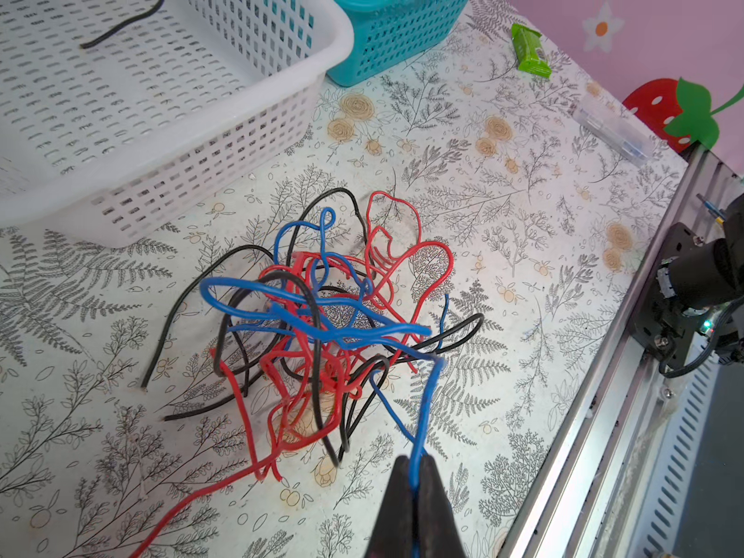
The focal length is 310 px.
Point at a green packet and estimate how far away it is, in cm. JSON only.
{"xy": [527, 37], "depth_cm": 45.9}
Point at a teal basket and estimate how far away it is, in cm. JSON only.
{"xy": [399, 28], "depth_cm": 32.5}
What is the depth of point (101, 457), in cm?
19.9
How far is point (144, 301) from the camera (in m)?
0.234
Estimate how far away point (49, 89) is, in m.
0.262
